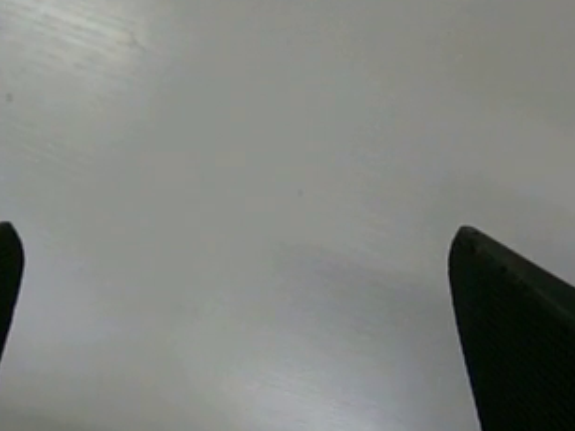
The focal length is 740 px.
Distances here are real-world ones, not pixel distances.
**Question:** Checking: how far is the point at x=278, y=426 from the point at x=527, y=235? No need to be exact.
**Answer:** 17 centimetres

**Question:** Checking: how far is the point at x=173, y=207 from the point at x=180, y=77? No need to be exact.
**Answer:** 7 centimetres

**Question:** Checking: how far is the point at x=14, y=197 from the point at x=83, y=278? No need to be exact.
**Answer:** 6 centimetres

**Question:** If I'm looking through this camera, how far away is the point at x=527, y=235? No need to be exact.
**Answer:** 40 centimetres

**Question:** So how far away from us is the point at x=180, y=77 in this picture? No need to be exact.
**Answer:** 38 centimetres

**Question:** How far does the camera sit from the point at x=14, y=197? No need to be exact.
**Answer:** 38 centimetres

